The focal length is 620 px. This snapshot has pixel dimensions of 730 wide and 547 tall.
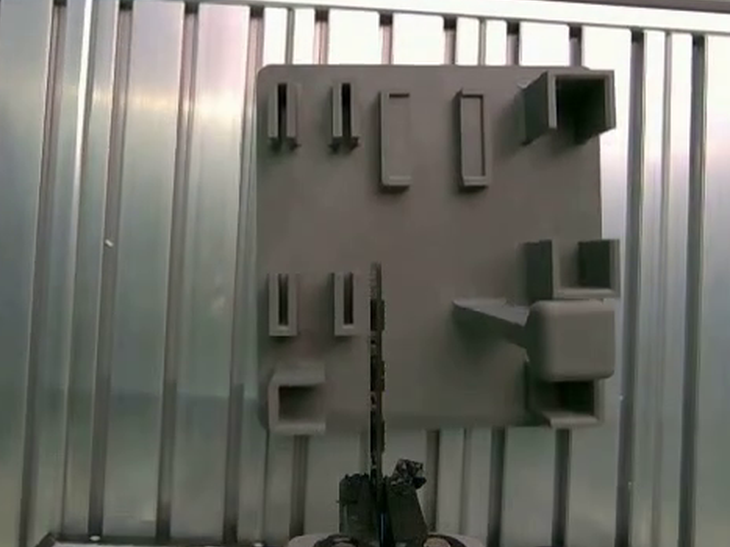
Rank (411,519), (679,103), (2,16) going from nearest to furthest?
(411,519), (2,16), (679,103)

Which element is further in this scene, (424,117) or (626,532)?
(626,532)

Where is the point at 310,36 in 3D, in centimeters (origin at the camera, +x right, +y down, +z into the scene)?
(-3.3, -14.4, 36.9)

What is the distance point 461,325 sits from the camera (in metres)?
0.373

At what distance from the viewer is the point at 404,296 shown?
0.370 metres

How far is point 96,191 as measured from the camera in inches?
14.13

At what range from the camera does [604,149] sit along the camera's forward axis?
385 millimetres

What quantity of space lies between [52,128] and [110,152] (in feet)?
0.126

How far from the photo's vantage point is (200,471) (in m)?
0.368

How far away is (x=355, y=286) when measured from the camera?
0.347 m

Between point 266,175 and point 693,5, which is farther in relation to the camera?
point 693,5

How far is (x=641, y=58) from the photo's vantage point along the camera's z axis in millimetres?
389

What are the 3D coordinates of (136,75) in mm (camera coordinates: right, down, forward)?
(-137, -119, 360)

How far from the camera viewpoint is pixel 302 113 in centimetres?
36.1

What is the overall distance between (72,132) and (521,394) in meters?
0.310

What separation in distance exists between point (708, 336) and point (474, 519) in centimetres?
18.4

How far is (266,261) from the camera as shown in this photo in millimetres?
363

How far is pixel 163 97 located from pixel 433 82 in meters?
0.162

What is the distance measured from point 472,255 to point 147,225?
0.194 metres

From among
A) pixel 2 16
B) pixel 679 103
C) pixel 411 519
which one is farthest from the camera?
pixel 679 103

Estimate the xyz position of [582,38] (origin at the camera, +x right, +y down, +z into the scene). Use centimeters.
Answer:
(13.6, -14.7, 38.5)

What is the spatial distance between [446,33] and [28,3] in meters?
0.254
